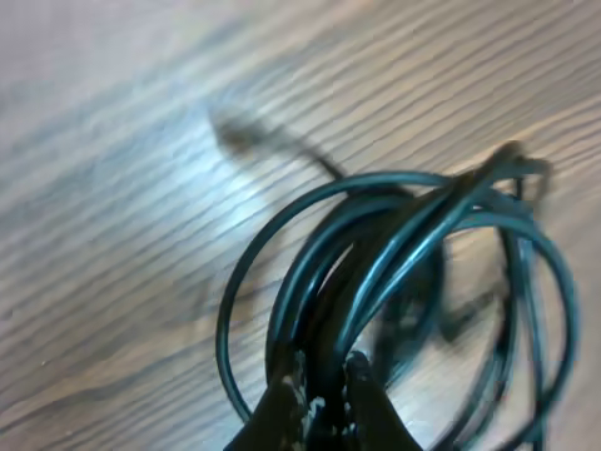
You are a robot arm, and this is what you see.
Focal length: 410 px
Find the distance between pixel x=284, y=113 and the camera.
1) 331 millimetres
2) 213 millimetres
Answer:
2) 213 millimetres
Find the depth of pixel x=346, y=100.
1) 223 millimetres
2) 117 millimetres
Answer:
1) 223 millimetres
Measure the straight-line distance from pixel x=346, y=100 to pixel x=334, y=192.
1) 79 millimetres
2) 53 millimetres
Answer:
2) 53 millimetres
How far is it from pixel x=289, y=328 over to pixel x=207, y=303?
1) 60 millimetres
2) 99 millimetres
3) 165 millimetres
4) 36 millimetres
Answer:
2) 99 millimetres
